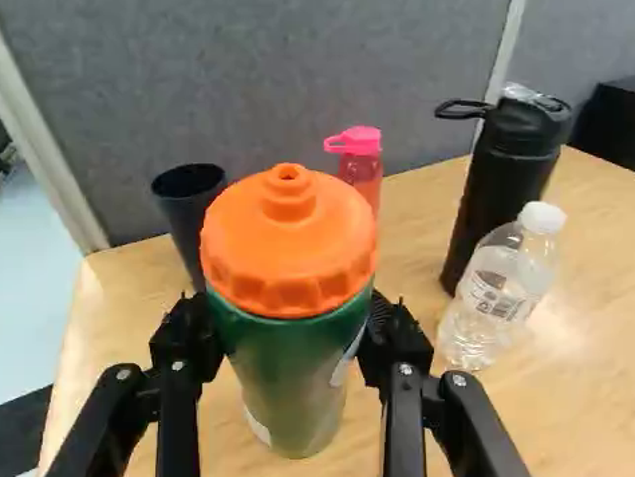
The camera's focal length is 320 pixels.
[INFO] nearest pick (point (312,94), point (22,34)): point (22,34)
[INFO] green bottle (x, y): (281,365)
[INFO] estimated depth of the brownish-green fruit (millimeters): No brownish-green fruit in this image
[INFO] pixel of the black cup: (188,207)
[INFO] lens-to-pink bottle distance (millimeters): 474
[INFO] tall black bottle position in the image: (507,172)
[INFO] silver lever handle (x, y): Not in frame
